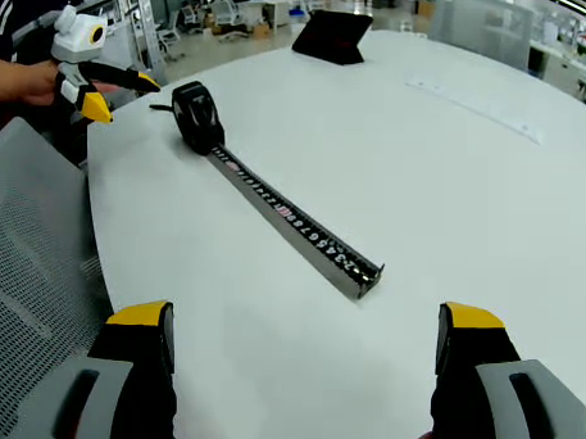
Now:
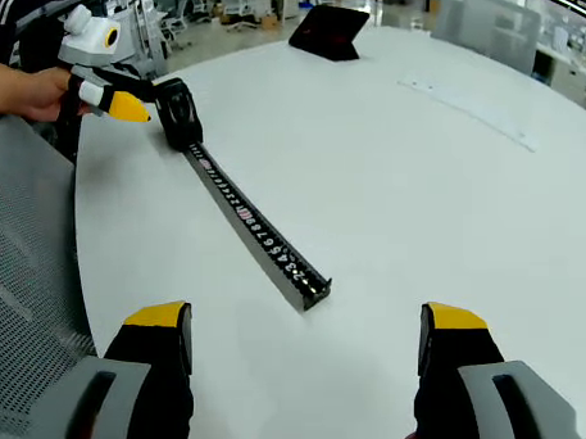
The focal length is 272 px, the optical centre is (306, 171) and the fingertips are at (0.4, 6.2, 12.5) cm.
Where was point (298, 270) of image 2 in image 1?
[348, 260]
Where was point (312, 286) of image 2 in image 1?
[364, 274]
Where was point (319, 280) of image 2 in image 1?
[370, 268]
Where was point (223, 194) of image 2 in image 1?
[258, 194]
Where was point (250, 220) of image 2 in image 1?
[291, 216]
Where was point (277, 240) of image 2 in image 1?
[322, 234]
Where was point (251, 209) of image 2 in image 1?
[290, 207]
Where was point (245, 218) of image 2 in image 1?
[286, 215]
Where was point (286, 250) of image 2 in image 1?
[333, 243]
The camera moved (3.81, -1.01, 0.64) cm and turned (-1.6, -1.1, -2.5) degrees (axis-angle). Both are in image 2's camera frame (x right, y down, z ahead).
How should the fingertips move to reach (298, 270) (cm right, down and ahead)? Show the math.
Match in image 1: (348, 260)
Lens distortion: small
With the camera's turn undone = (348, 260) rotated by (1.6, 1.1, 2.5) degrees = (349, 254)
Parallax in x = 349 - 298 = 51 px
Pixels from centre = 349 - 306 = 43 px
Depth = (focal length * move right - pixels from centre * move ahead) / parallax = (272 * 3.81 - 43 * 0.64) / 51 = (1036.32 - 27.52) / 51 = 1008.8 / 51 = 19.8 cm
Right of the camera ≈ -0.7 cm
Down from the camera ≈ 7.5 cm
From the fingertips = (right, down, depth) - fingertips = (-0.7, 7.5, 19.8) - (0.4, 6.2, 12.5) = (-1.1, 1.3, 7.3) cm
Between the fingers? no
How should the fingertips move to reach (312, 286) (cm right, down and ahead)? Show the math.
Match in image 1: (364, 274)
Lens distortion: too large to triangulate
Depth ≈ 18.0 cm
Right of the camera ≈ 0.4 cm
Down from the camera ≈ 8.1 cm
From the fingertips = (right, down, depth) - fingertips = (0.4, 8.1, 18.0) - (0.4, 6.2, 12.5) = (0.0, 1.9, 5.5) cm
Between the fingers? no
